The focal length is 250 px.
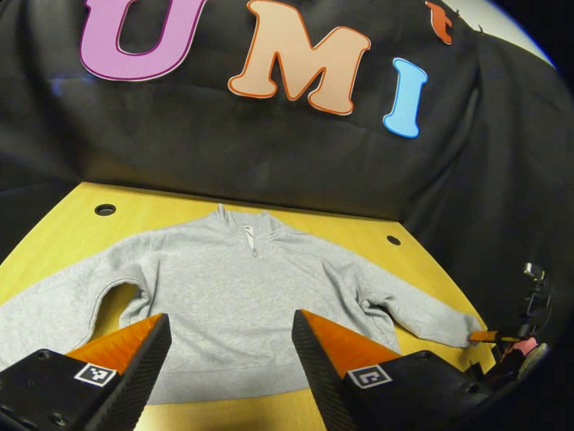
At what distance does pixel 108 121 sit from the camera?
41.2cm

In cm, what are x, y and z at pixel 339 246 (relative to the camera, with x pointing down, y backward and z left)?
(8.1, -56.8, -12.7)

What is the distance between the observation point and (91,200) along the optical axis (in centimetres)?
46.6

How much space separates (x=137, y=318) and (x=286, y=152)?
505 mm

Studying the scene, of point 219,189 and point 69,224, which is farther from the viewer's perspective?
point 219,189

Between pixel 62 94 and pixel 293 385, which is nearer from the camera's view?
pixel 293 385

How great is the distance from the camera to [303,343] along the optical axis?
123 millimetres

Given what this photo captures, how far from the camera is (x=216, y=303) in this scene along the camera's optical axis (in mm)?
347

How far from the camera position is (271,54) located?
1.357 ft

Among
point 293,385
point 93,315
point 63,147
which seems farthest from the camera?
point 63,147

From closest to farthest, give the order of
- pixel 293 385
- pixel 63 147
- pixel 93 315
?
pixel 93 315
pixel 293 385
pixel 63 147

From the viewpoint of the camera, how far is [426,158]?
2.298ft

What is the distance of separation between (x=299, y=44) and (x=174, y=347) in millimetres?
660

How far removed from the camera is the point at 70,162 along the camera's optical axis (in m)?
0.44

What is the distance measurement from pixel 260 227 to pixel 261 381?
1.229 ft

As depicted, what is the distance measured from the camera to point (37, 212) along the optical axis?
0.41m

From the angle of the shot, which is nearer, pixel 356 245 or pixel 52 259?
pixel 52 259

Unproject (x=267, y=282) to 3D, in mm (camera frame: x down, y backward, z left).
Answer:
(136, -419, 32)

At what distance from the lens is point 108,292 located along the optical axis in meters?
0.28

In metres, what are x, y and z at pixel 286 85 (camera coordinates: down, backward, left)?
(-0.322, -0.470, -0.013)

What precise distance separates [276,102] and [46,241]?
0.60 meters

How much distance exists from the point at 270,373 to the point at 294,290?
0.600 feet

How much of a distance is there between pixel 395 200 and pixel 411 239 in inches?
6.47
